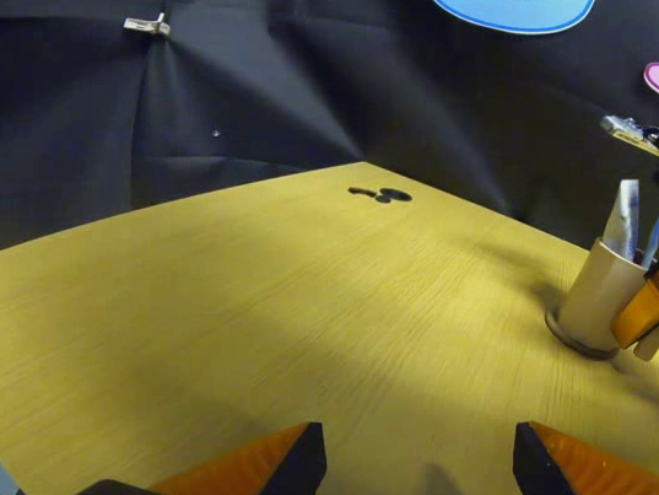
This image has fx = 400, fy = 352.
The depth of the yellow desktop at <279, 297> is 29.9 cm.
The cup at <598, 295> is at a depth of 28.6 cm.
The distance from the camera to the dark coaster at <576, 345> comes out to 29.9 cm.
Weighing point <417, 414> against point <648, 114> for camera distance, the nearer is point <417, 414>.
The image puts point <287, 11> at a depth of 62.3 cm.
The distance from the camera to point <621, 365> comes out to 28.0 cm.
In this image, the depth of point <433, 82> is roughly 59.7 cm.
